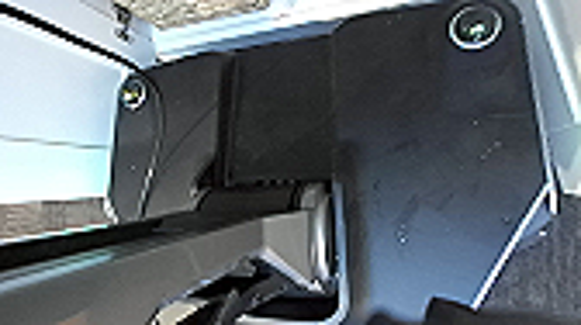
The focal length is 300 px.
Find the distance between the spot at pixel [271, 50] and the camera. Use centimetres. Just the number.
52.9
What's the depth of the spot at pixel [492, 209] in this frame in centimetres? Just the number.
34.3
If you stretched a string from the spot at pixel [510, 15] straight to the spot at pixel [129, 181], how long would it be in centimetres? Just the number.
61.1
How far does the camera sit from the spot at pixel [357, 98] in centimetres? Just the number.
41.7
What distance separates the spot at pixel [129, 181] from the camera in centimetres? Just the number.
53.4
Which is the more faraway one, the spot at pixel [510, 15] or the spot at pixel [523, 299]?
spot at pixel [523, 299]
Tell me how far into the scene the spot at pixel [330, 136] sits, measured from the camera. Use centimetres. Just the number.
45.0
